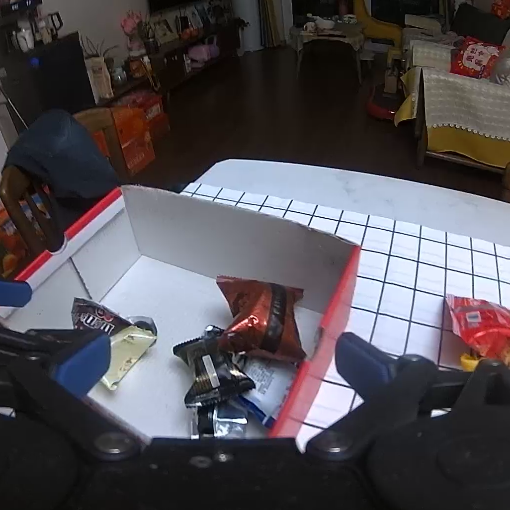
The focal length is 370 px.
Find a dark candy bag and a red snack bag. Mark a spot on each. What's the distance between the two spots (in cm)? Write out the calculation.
Dark candy bag: pixel (264, 329), depth ≈ 29.4 cm
Red snack bag: pixel (487, 327), depth ≈ 27.3 cm
Gap in the image plane ≈ 21.1 cm
Depth gap = 29.4 - 27.3 = 2.1 cm
Straight-line distance = sqrt(gap in the image plane^2 + depth gap^2) = sqrt(21.1^2 + 2.1^2) = 21.2 cm
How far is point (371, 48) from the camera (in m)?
3.737
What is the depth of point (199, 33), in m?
3.366
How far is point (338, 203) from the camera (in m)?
0.521
